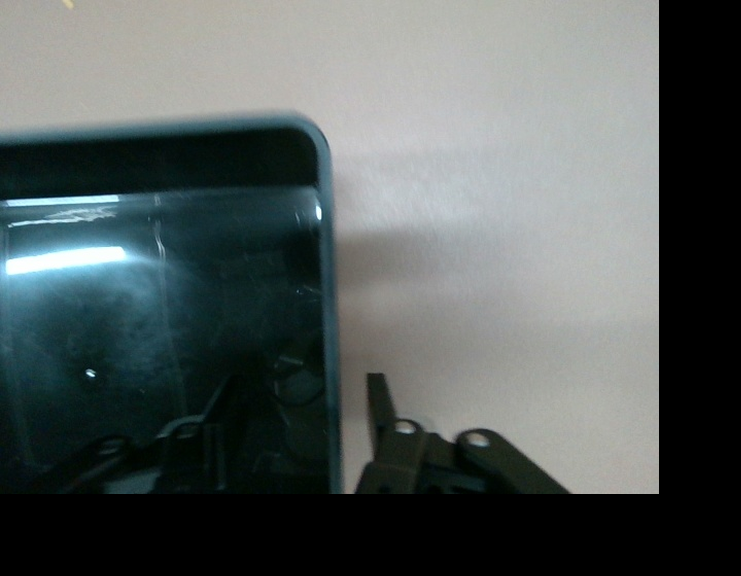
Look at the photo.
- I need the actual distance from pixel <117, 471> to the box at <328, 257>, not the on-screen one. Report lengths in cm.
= 8
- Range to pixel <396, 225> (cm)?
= 22
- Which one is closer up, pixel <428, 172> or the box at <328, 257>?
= box at <328, 257>
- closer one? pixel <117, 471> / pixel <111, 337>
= pixel <117, 471>
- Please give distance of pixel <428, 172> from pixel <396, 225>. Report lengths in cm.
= 3
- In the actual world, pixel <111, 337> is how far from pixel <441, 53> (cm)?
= 24
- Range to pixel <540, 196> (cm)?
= 21
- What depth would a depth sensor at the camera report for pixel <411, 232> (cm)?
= 22
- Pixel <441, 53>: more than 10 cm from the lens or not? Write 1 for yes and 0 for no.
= 1
